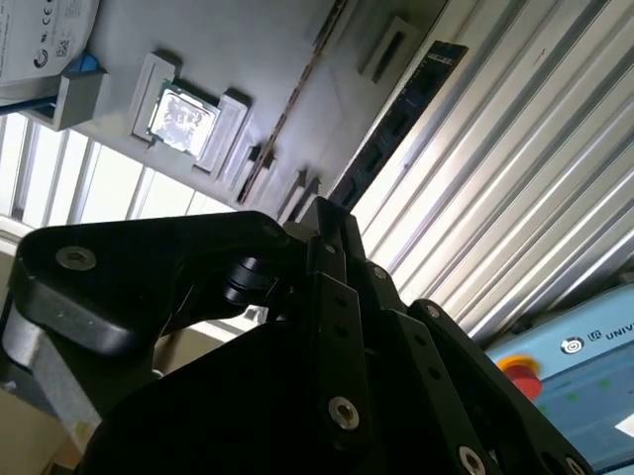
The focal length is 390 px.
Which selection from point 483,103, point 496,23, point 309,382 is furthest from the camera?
point 483,103

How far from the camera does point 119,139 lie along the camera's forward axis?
257 millimetres

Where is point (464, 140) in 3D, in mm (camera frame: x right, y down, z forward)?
(100, -65, 263)

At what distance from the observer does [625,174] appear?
272 millimetres

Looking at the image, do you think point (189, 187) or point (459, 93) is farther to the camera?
point (189, 187)

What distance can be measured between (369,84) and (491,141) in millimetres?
94

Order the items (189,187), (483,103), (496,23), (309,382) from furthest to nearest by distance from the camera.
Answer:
(189,187) > (483,103) > (496,23) > (309,382)

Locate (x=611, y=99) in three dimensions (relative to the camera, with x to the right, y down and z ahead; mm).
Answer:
(189, -88, 248)

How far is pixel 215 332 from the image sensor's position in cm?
34.8

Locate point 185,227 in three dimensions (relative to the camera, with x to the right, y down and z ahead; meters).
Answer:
(-0.031, -0.002, 0.094)

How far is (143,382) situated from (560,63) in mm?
282

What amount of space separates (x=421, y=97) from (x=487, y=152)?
0.510 feet

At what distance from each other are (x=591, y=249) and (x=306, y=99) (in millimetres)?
248

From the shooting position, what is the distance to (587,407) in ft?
1.126

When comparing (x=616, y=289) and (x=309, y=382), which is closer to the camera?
(x=309, y=382)

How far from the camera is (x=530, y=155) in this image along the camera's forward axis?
0.267 meters

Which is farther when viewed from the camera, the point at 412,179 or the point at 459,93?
the point at 412,179

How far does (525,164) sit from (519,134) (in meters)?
0.023

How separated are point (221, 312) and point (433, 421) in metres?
0.058

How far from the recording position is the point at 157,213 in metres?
0.295

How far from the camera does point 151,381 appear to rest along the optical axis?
0.221 ft

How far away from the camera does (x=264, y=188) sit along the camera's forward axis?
27.2 cm

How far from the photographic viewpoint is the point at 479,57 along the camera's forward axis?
0.238 m
